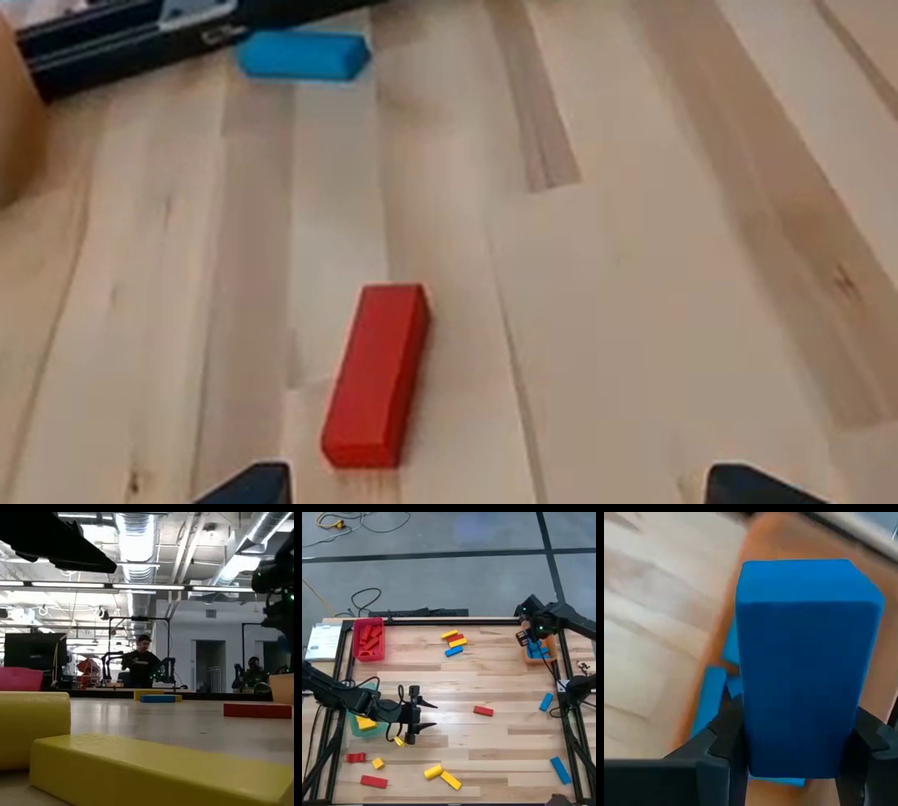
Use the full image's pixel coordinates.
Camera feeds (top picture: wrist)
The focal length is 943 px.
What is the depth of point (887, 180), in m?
0.350
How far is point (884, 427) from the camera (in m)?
0.282
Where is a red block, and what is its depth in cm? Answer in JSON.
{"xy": [374, 375], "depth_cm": 33.1}
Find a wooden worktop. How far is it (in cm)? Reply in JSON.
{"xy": [876, 253], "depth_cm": 32.9}
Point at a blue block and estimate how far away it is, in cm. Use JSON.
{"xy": [305, 56], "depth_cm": 50.8}
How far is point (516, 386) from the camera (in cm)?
33.1
